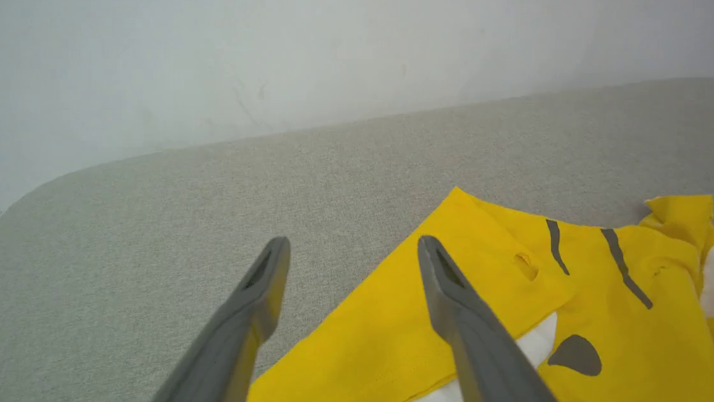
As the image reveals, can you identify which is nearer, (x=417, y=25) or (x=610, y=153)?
(x=610, y=153)

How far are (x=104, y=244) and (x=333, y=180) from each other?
21.2 centimetres

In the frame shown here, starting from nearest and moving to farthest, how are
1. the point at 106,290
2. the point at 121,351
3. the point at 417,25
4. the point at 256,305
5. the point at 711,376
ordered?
the point at 256,305 < the point at 711,376 < the point at 121,351 < the point at 106,290 < the point at 417,25

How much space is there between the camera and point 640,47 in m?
0.555

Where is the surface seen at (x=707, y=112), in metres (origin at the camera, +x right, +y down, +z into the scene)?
(0.438, -0.111, 0.361)

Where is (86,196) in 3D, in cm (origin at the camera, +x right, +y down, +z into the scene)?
(-28.7, -0.4, 33.5)

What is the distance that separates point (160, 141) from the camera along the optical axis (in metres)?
0.526

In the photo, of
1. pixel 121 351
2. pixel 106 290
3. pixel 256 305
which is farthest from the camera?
pixel 106 290

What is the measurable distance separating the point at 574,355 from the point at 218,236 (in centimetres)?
26.3

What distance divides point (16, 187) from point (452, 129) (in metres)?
0.725

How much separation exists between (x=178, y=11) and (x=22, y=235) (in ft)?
1.014

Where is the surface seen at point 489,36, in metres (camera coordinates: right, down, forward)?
(0.210, -0.262, 0.493)

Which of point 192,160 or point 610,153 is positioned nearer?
point 610,153

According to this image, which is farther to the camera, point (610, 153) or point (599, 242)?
point (610, 153)

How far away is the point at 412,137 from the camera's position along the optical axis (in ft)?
1.149

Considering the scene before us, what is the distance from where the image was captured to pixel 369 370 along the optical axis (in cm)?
18.2

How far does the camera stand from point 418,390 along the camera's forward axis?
0.171 metres

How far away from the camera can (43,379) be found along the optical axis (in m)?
0.206

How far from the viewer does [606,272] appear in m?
0.200

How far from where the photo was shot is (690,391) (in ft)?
0.463

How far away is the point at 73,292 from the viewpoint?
0.250 metres

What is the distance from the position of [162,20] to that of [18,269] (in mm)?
322

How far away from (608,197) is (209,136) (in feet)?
1.798
